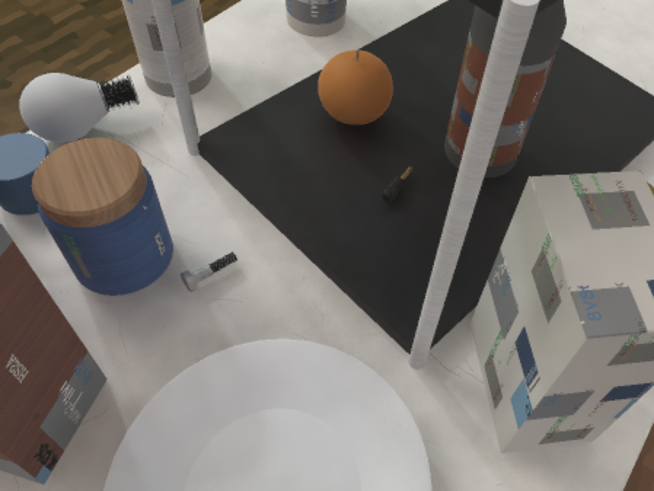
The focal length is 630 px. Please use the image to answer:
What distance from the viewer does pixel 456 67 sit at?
0.583 meters

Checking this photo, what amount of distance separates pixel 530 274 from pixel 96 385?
10.75 inches

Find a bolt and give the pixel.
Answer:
[206, 271]

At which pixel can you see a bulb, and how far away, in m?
(70, 104), 0.502 m

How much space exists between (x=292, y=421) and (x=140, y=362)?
109 millimetres

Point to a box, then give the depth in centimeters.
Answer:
[583, 309], 26.7 centimeters

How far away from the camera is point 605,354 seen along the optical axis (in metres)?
0.277

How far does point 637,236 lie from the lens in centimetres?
28.9

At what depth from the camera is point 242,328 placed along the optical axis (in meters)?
0.444

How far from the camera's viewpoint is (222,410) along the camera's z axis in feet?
1.326

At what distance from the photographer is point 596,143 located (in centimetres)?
53.0

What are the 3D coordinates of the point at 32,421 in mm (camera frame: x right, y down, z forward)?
(-153, 92, 357)

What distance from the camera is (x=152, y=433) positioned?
387mm

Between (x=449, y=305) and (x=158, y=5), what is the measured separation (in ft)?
0.913

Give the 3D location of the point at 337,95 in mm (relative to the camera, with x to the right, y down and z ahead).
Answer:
(9, -120, 499)

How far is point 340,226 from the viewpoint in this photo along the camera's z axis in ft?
1.566

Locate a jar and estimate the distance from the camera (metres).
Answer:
(104, 214), 0.387 metres

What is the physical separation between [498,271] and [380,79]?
20.5 cm
